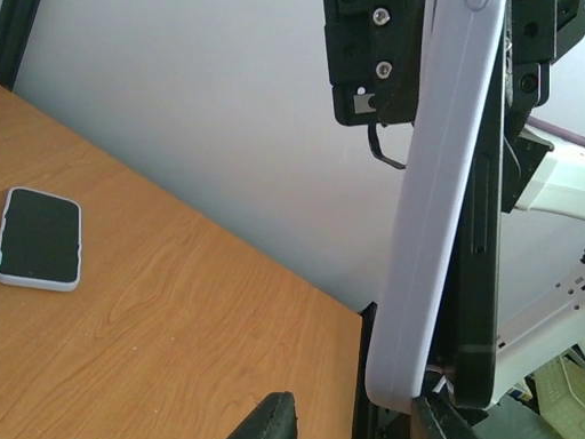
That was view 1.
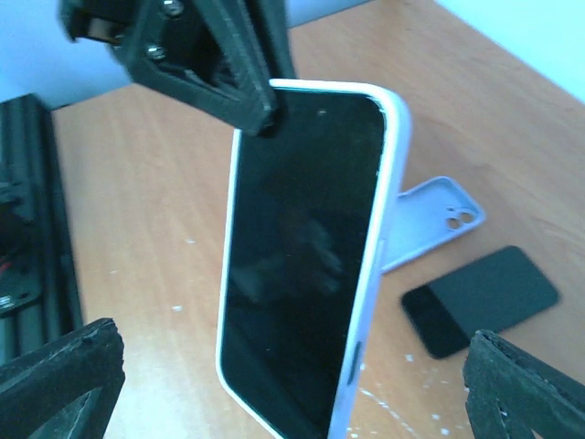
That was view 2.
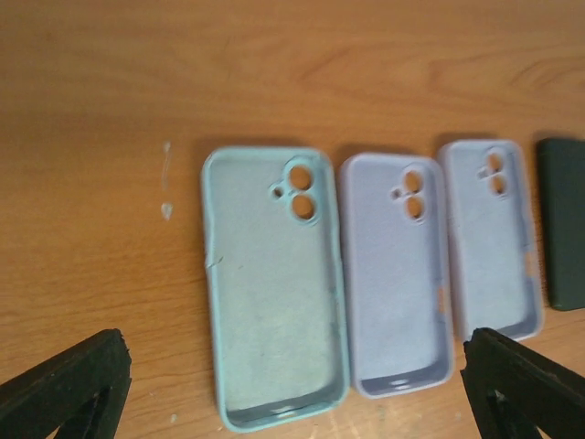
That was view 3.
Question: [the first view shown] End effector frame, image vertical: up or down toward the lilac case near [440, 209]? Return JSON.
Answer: {"value": "up"}

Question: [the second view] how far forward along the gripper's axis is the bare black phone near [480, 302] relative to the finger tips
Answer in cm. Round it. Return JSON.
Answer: {"value_cm": 21}

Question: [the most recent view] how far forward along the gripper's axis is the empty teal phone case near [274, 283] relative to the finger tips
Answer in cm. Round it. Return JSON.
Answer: {"value_cm": 10}

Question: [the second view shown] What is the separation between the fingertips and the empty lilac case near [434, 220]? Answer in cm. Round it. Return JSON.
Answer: {"value_cm": 36}

